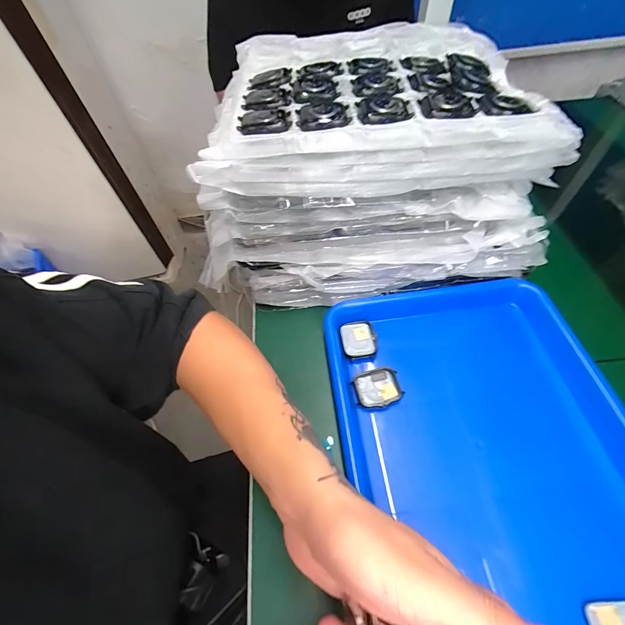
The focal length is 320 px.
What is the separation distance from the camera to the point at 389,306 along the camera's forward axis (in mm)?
371

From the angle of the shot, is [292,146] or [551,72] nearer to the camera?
[292,146]

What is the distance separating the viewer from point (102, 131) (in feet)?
3.563

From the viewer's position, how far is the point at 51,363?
218 millimetres

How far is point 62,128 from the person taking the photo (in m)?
0.933

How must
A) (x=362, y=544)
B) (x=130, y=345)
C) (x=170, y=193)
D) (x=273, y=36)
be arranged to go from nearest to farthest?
(x=362, y=544), (x=130, y=345), (x=273, y=36), (x=170, y=193)

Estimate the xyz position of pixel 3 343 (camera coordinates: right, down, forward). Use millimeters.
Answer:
(-193, 19, 199)

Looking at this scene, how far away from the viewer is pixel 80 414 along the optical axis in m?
0.236

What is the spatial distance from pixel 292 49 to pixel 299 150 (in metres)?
0.225

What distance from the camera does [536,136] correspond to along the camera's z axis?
26.6 centimetres

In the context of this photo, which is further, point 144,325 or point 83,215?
point 83,215

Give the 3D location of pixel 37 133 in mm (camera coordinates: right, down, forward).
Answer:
(-791, -515, 917)

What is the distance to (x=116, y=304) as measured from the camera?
0.263 meters

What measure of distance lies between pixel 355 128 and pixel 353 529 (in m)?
0.290

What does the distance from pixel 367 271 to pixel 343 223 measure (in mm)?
62

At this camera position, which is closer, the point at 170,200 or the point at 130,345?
the point at 130,345

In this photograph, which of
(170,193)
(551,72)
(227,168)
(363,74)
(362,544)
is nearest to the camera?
(362,544)

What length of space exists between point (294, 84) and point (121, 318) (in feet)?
0.900

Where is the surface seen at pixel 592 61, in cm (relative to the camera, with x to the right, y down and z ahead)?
(87.5, -78.5, 99.7)

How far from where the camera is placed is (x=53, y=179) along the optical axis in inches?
39.88

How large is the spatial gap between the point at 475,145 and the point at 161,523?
45.4cm

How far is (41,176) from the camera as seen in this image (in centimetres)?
100.5

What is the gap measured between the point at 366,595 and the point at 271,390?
0.133 meters
